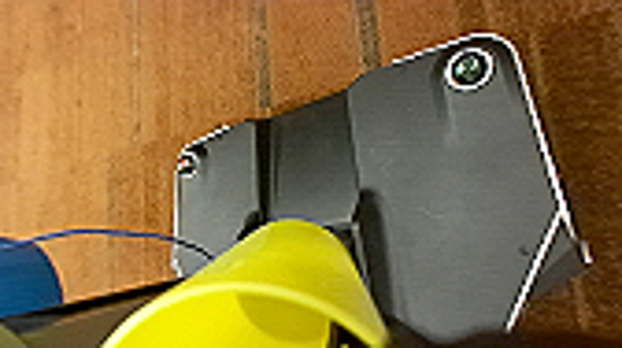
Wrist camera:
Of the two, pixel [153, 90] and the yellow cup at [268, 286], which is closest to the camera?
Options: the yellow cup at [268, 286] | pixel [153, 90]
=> the yellow cup at [268, 286]
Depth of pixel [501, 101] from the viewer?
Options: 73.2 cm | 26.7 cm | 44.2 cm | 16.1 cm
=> 44.2 cm
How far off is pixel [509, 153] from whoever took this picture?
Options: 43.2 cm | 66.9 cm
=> 43.2 cm
